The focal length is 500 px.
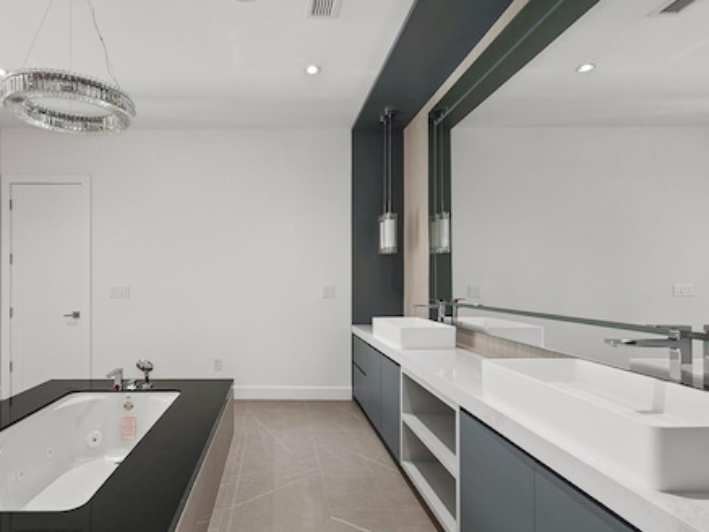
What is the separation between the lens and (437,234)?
3.59 m

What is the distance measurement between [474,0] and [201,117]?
2.76 meters

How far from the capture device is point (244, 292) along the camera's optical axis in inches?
194

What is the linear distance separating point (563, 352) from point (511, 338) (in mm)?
452

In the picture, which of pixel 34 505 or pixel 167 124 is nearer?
pixel 34 505

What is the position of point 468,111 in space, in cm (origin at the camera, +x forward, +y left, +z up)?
(329, -69, 97)

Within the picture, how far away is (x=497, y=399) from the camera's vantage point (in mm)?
1741

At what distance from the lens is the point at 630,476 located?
1.09 m

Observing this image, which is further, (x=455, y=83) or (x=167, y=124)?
(x=167, y=124)

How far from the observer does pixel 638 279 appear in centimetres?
187

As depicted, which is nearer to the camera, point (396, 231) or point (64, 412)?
point (64, 412)

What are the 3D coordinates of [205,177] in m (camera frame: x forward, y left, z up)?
(4.92, 1.52, 0.89)

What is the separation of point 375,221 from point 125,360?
288 cm

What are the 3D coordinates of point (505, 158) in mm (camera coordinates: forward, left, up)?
(2786, -781, 567)

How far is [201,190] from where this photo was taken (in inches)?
193

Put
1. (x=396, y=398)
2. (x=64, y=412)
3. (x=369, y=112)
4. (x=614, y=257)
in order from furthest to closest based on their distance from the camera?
(x=369, y=112) → (x=396, y=398) → (x=64, y=412) → (x=614, y=257)

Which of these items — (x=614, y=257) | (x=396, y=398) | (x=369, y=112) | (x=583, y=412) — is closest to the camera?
(x=583, y=412)

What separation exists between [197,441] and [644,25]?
2182 millimetres

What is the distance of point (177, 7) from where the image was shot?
2777 millimetres

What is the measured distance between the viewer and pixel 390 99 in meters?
4.13

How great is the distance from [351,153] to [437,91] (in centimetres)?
132

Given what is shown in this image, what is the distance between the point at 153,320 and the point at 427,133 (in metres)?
3.12

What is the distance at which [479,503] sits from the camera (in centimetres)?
177
